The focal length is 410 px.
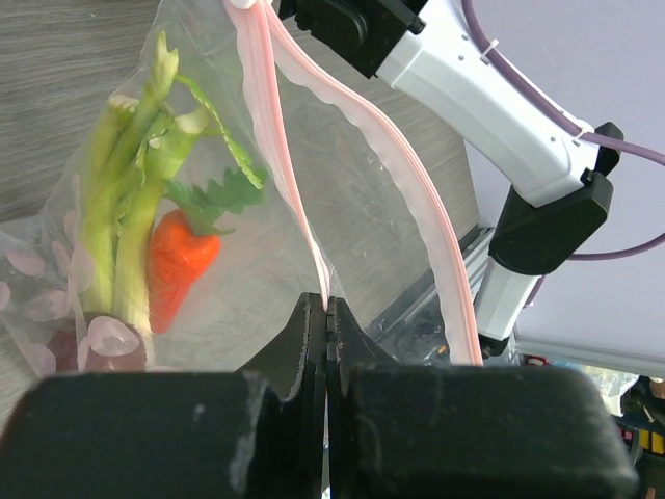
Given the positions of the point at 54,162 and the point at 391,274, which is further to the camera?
the point at 391,274

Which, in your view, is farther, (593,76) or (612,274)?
(612,274)

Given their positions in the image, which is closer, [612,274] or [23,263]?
[23,263]

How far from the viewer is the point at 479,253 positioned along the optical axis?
83.3 centimetres

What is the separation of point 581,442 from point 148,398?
0.03 m

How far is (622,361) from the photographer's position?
811mm

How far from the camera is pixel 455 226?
0.77m

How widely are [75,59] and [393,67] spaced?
0.858 ft

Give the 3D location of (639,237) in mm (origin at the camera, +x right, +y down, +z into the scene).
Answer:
(539, -25, 711)

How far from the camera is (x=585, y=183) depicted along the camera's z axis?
312 millimetres

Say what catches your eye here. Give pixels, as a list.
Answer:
- orange veggie [181,266]
- green-and-white leek [120,228]
- zip-top bag [217,135]
- zipper [282,178]

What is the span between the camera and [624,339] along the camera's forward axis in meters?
0.81

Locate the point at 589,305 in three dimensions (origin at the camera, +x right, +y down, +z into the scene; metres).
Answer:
(0.522, 0.109, 0.823)

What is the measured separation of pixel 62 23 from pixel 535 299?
919mm

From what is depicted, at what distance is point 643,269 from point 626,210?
0.12 metres

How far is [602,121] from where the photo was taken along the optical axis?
66.3 centimetres

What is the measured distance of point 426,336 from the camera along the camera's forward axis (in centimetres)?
68.2

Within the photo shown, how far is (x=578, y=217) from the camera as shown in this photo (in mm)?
316
